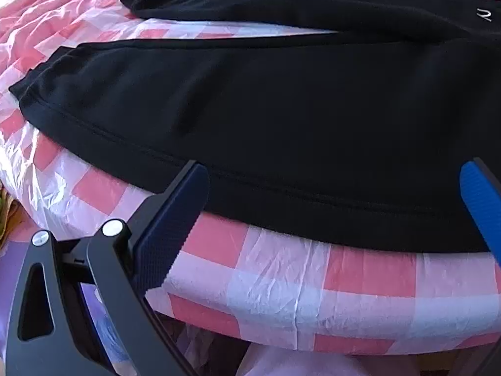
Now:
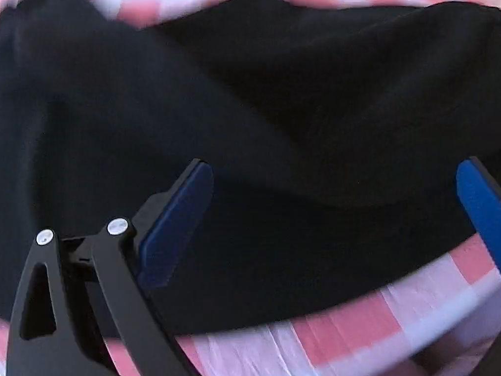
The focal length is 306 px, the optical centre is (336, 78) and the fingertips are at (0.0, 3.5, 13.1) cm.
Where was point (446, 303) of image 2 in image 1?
[467, 297]
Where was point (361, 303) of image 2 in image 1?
[394, 258]
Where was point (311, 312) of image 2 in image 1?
[351, 246]
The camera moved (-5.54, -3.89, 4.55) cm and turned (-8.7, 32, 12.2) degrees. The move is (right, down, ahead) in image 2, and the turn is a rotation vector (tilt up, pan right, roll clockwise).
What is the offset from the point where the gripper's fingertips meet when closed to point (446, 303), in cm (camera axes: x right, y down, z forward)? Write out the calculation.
Same point in image 1: (467, 297)
Lens distortion: too large to triangulate
Depth ≈ 14.1 cm
Right of the camera ≈ 6.8 cm
Down from the camera ≈ 13.9 cm
Offset = (right, down, depth) − fingertips = (6.8, 13.9, 14.1) − (0.0, 3.5, 13.1) = (6.8, 10.4, 1.0) cm
Between the fingers? no
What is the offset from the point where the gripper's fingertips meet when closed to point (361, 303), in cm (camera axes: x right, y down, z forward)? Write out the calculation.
Same point in image 1: (394, 258)
Lens distortion: too large to triangulate
Depth ≈ 13.7 cm
Right of the camera ≈ 1.4 cm
Down from the camera ≈ 12.7 cm
Offset = (right, down, depth) − fingertips = (1.4, 12.7, 13.7) − (0.0, 3.5, 13.1) = (1.4, 9.2, 0.6) cm
Between the fingers? no
